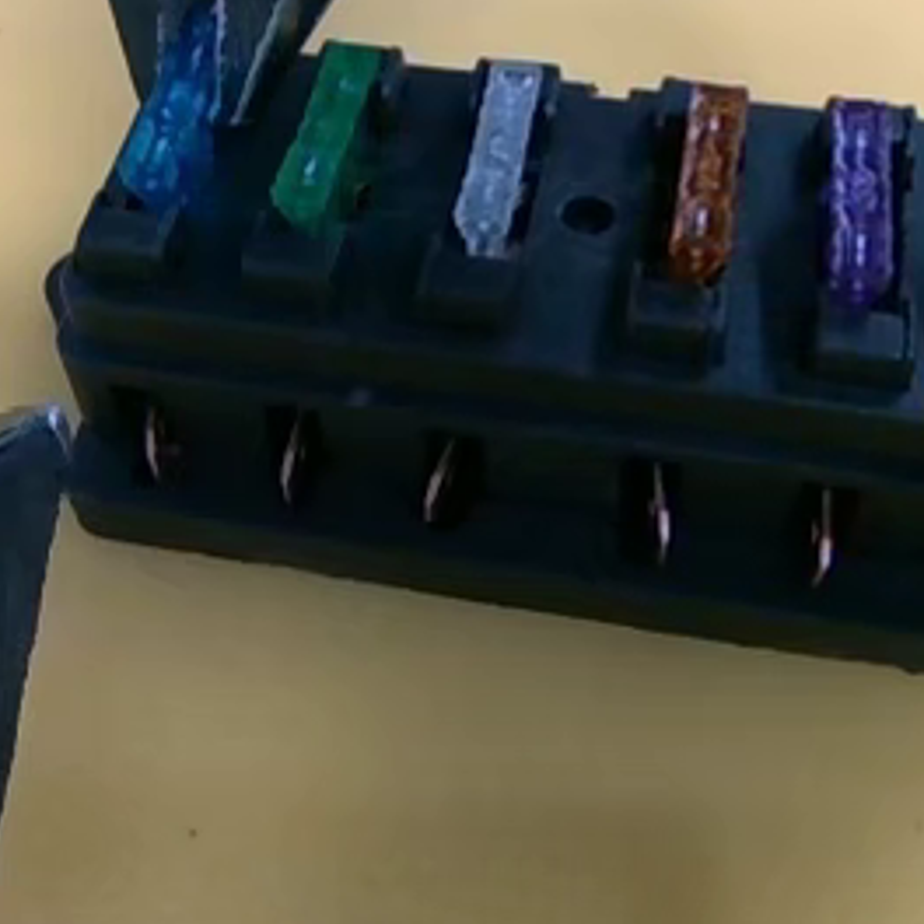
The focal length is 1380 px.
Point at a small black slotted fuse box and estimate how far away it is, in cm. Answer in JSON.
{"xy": [670, 355], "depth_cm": 11.4}
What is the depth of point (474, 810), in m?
0.121
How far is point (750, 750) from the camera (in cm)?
12.4
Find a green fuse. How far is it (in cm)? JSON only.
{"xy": [320, 176], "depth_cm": 11.8}
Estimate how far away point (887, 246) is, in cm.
11.5
